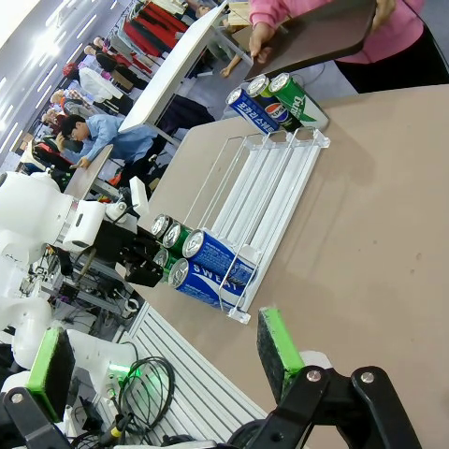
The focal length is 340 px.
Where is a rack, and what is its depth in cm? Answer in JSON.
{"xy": [247, 215], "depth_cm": 69.9}
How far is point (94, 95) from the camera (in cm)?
435.8
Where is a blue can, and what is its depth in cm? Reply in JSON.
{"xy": [201, 248], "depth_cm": 53.1}
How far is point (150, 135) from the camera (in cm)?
278.8
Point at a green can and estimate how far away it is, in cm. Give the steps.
Location: (174, 238)
Endpoints: (170, 250), (184, 225)
Size in the image = √((184 - 170)² + (250 - 225)²) = 29 px
True size ≈ 5.3 cm
Depth = focal length · true size / size in the image = 340 · 5.3 / 29 = 62.1 cm
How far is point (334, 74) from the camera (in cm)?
213.9
